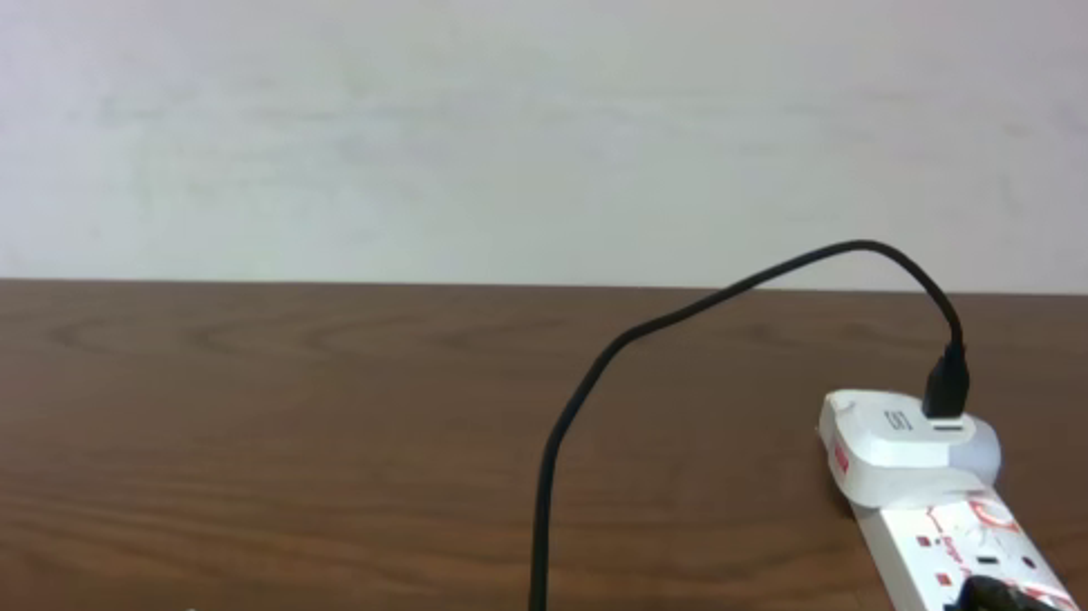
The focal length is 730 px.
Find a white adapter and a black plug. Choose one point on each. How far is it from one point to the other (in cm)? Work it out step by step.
White adapter: at (912, 462), depth ≈ 31.7 cm
Black plug: at (948, 390), depth ≈ 32.8 cm
Difference in the image plane ≈ 3.8 cm
Depth difference = 32.8 − 31.7 = 1.1 cm
Straight-line distance = √(difference in the image plane² + depth difference²) = √(3.8² + 1.1²) = 4.0 cm
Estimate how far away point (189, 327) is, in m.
0.568
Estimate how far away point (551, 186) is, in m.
0.587
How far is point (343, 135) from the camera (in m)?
0.578
